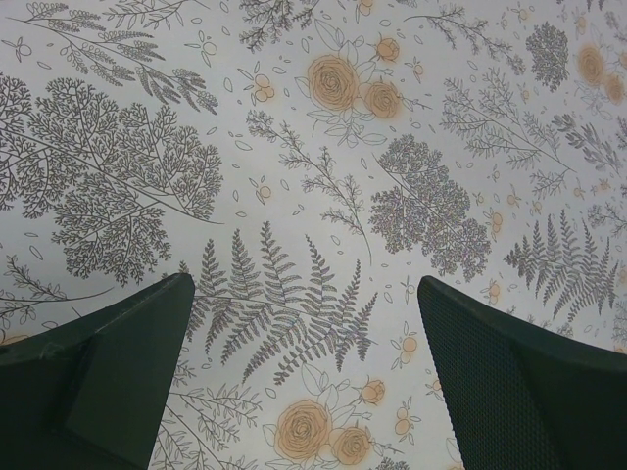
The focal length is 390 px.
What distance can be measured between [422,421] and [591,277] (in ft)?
0.743

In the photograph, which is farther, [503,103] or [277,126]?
[503,103]

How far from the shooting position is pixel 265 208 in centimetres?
24.6

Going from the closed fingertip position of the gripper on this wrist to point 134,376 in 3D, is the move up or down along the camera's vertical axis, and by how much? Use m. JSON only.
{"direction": "down", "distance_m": 0.019}

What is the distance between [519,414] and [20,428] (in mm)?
93

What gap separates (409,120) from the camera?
290mm

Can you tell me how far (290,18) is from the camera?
0.255 metres

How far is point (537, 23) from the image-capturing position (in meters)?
0.345

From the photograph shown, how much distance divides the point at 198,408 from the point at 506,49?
1.217ft

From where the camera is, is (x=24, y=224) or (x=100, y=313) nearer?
(x=100, y=313)

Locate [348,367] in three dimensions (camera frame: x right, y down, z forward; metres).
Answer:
(0.030, 0.090, 0.267)

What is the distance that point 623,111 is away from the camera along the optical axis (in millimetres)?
391

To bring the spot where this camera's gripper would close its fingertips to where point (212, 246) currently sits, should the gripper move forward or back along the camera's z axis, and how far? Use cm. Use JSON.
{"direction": "forward", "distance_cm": 8.4}

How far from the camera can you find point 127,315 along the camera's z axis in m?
0.100

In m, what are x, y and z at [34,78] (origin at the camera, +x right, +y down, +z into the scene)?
(-0.143, -0.084, 0.200)

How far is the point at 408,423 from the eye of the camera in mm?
285

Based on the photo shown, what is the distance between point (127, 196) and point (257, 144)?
84mm

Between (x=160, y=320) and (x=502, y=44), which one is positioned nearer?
(x=160, y=320)

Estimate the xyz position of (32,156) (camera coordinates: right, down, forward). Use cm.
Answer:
(-14.3, -4.3, 19.9)

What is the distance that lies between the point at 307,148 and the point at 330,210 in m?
0.044

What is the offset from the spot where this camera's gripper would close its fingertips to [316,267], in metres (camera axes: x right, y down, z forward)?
(0.009, 0.002, 0.110)

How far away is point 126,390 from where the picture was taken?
0.324 ft

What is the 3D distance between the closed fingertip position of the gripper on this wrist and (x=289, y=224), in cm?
10.7

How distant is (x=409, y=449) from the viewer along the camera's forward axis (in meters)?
0.285

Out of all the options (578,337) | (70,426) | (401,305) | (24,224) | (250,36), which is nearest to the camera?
(70,426)

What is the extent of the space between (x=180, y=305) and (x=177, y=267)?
9.1 centimetres

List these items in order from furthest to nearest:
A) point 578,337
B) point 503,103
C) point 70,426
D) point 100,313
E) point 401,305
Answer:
point 578,337 → point 503,103 → point 401,305 → point 100,313 → point 70,426
